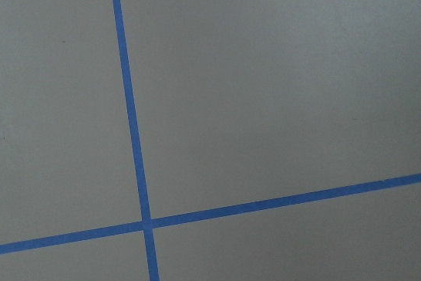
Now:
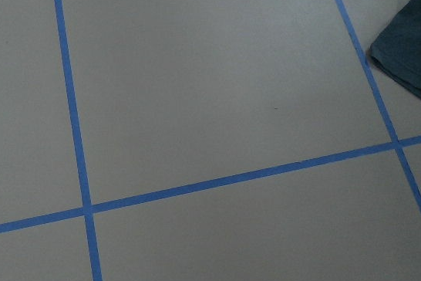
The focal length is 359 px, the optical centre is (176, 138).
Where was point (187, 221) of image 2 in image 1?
[255, 242]
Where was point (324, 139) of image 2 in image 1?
[410, 155]
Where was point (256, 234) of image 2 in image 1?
[332, 260]
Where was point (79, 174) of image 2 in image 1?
[138, 185]
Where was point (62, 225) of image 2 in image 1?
[121, 239]
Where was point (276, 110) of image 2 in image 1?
[355, 120]
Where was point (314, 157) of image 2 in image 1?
[399, 176]
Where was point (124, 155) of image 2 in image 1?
[186, 166]
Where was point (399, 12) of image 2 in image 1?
out of view
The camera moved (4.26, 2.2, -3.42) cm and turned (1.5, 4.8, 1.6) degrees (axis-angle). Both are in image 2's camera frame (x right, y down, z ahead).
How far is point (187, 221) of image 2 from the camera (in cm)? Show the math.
Same point in image 1: (255, 242)
Lens distortion: small
With the camera's turn undone = (255, 242) rotated by (-1.5, -4.8, -1.6) degrees = (227, 249)
Disparity in x = 227 − 187 = 40 px
Pixels from centre = 227 − 176 = 51 px
Depth = (focal length × move right − pixels from centre × move ahead) ÷ disparity = (359 × 4.26 − 51 × (-3.42)) ÷ 40 = (1529.34 − (-174.42)) ÷ 40 = 1703.76 ÷ 40 = 42.6 cm
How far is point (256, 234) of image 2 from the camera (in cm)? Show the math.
Same point in image 1: (332, 260)
Lens distortion: small
With the camera's turn undone = (332, 260) rotated by (-1.5, -4.8, -1.6) degrees = (302, 263)
Disparity in x = 302 − 256 = 46 px
Pixels from centre = 302 − 176 = 126 px
Depth = (focal length × move right − pixels from centre × move ahead) ÷ disparity = (359 × 4.26 − 126 × (-3.42)) ÷ 46 = (1529.34 − (-430.92)) ÷ 46 = 1960.26 ÷ 46 = 42.6 cm
